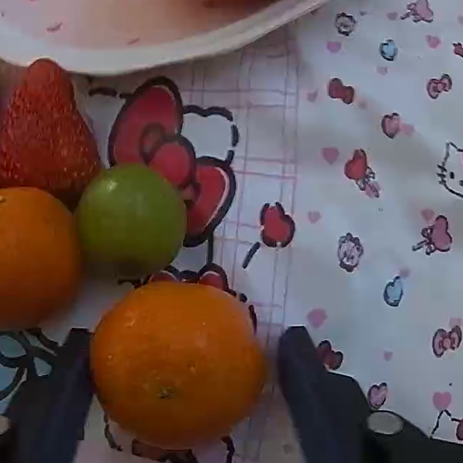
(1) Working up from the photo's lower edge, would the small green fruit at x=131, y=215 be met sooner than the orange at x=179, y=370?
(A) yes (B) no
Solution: (B)
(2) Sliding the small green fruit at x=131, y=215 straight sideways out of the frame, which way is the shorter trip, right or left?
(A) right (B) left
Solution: (B)
